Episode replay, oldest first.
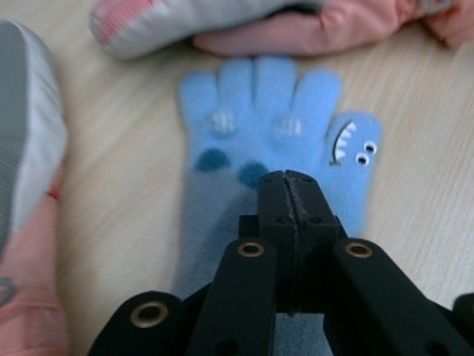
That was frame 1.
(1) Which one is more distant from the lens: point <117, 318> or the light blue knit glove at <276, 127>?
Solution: light blue knit glove at <276, 127>
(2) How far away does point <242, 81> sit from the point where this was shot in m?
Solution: 0.149
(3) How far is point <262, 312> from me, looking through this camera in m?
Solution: 0.053
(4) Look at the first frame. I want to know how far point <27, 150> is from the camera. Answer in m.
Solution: 0.119
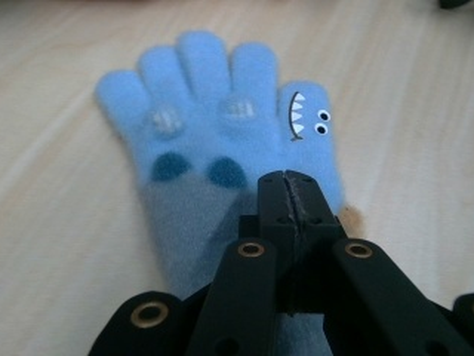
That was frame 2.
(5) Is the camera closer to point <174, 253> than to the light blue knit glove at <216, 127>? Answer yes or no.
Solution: Yes
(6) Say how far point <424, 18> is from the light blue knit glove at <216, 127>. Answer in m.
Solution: 0.137
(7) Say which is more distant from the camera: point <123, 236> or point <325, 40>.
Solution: point <325, 40>
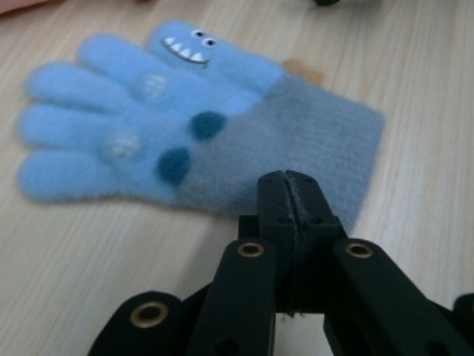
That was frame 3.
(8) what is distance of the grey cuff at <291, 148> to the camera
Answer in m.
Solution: 0.123
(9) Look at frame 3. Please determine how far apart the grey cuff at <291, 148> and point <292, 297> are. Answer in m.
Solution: 0.062
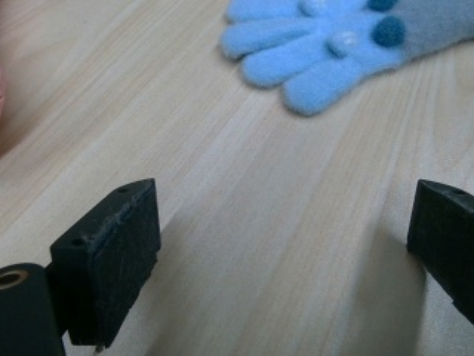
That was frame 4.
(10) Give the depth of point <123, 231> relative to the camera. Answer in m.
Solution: 0.070
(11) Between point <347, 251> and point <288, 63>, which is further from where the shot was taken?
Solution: point <288, 63>
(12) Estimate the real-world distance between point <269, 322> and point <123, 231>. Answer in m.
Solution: 0.051
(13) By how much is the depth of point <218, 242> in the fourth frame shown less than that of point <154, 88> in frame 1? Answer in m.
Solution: 0.054
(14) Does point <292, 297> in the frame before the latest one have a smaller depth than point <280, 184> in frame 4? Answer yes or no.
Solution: Yes
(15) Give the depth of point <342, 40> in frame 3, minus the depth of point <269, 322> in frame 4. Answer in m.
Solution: 0.066
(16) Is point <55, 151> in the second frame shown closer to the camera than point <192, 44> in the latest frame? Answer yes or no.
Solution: Yes
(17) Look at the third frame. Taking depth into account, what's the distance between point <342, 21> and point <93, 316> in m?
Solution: 0.171
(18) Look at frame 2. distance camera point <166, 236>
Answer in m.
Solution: 0.096
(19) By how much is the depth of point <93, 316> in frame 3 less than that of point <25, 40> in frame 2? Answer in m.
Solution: 0.041
